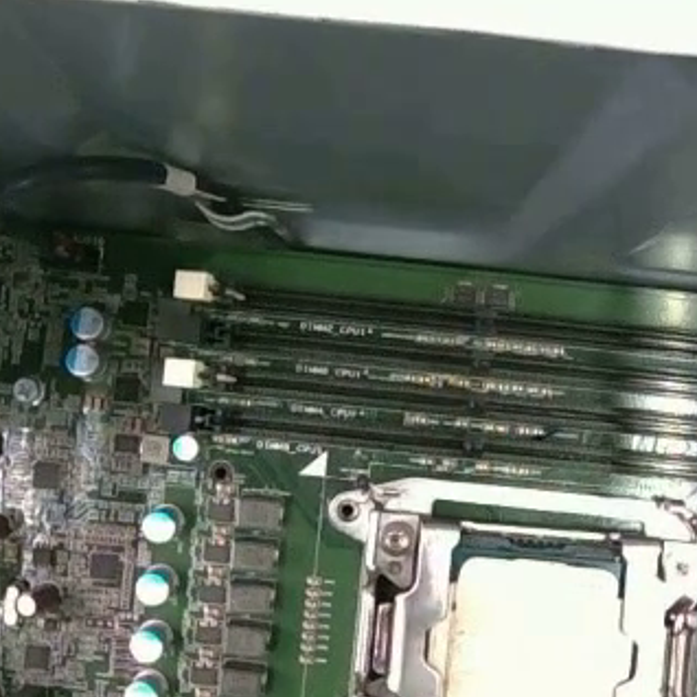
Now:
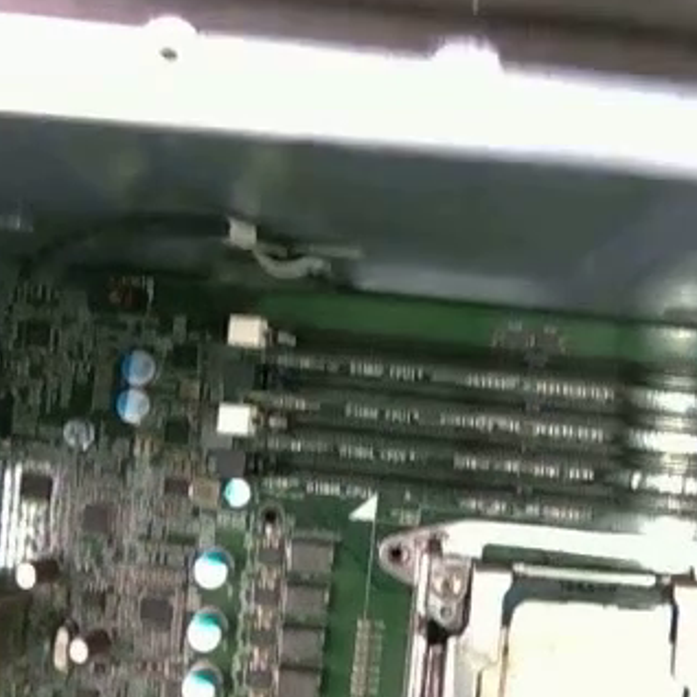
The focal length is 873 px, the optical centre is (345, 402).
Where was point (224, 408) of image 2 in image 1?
[170, 361]
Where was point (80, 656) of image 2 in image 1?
[27, 611]
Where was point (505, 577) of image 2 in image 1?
[453, 533]
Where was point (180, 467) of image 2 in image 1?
[131, 425]
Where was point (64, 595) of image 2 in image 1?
[15, 551]
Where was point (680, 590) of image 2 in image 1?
[629, 547]
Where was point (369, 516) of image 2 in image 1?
[319, 472]
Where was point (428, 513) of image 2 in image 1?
[378, 470]
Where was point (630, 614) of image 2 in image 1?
[578, 571]
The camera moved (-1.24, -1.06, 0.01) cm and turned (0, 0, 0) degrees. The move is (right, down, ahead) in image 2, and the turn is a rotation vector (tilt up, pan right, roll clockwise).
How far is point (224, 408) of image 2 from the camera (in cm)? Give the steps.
Match in image 1: (170, 361)
Lens distortion: small
Corrected for the turn = (170, 361) rotated by (0, 0, 0) degrees = (170, 361)
Disparity in x = 170 - 224 = -54 px
Pixels from centre = 170 - 345 = -175 px
Depth = (focal length * move right - pixels from centre * move ahead) / disparity = (873 * (-1.24) - (-175) * 0.01) / (-54) = (-1082.52 - (-1.75)) / (-54) = -1080.77 / (-54) = 20.0 cm
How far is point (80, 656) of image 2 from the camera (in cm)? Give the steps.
Match in image 1: (27, 611)
Lens distortion: small
Corrected for the turn = (27, 611) rotated by (0, 0, 0) degrees = (27, 611)
Disparity in x = 27 - 80 = -53 px
Pixels from centre = 27 - 345 = -318 px
Depth = (focal length * move right - pixels from centre * move ahead) / disparity = (873 * (-1.24) - (-318) * 0.01) / (-53) = (-1082.52 - (-3.18)) / (-53) = -1079.34 / (-53) = 20.4 cm
